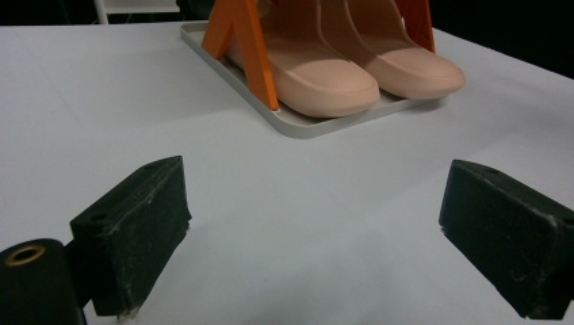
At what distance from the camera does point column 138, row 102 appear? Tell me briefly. 0.241 m.
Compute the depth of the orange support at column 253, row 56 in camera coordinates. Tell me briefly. Around 0.233 m.
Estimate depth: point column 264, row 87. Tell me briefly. 0.233 m, roughly.
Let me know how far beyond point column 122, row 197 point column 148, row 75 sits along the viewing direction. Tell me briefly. 0.204 m.
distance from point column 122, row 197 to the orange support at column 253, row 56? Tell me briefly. Best guess: 0.186 m.
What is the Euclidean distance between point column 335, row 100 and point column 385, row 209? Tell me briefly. About 0.092 m apart.
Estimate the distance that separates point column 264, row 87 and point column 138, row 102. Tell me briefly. About 0.105 m.
